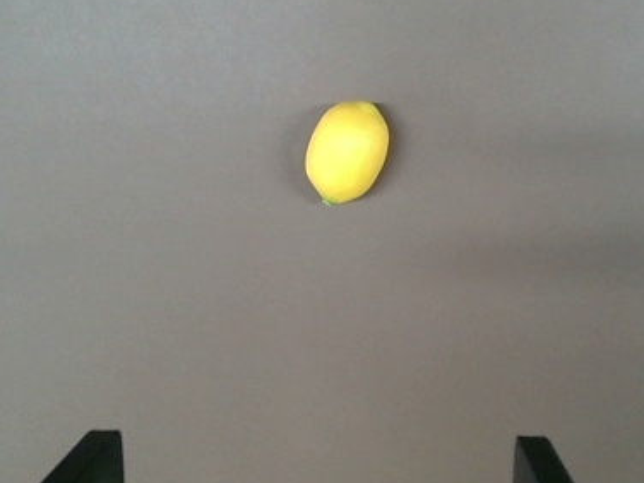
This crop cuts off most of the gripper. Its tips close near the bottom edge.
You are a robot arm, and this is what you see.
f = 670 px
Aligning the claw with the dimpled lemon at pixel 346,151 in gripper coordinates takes 0.1 inches left and 3.2 inches up.
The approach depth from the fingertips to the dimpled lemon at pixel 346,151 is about 14.3 inches.
